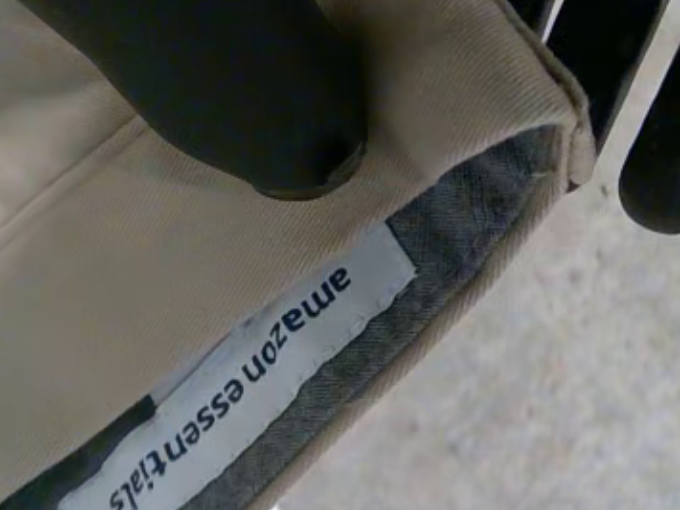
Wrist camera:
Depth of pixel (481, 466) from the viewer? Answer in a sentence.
The depth of pixel (481, 466) is 0.662 meters.
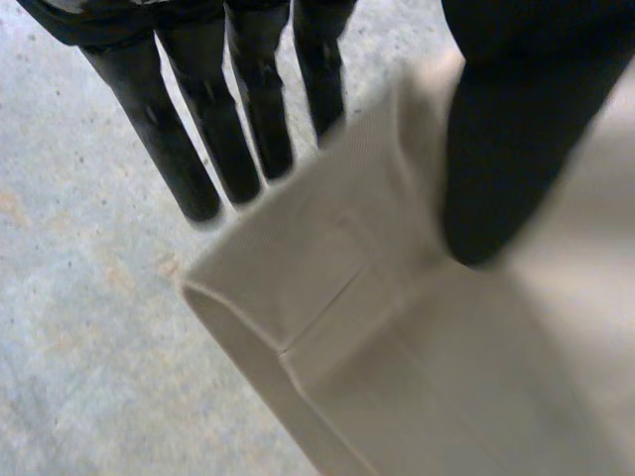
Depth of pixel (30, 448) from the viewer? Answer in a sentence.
The depth of pixel (30, 448) is 0.428 meters.
